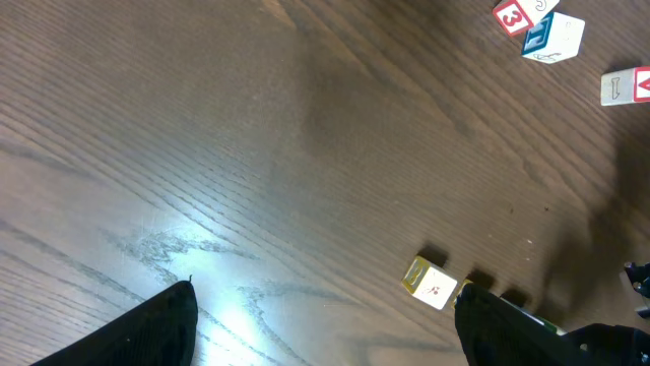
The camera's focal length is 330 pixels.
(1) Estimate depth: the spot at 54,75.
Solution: 245 mm
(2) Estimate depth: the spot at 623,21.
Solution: 309 mm
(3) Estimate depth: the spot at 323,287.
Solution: 295 mm
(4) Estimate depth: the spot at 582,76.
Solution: 310 mm
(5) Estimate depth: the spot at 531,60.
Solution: 300 mm
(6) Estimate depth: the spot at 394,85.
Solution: 284 mm
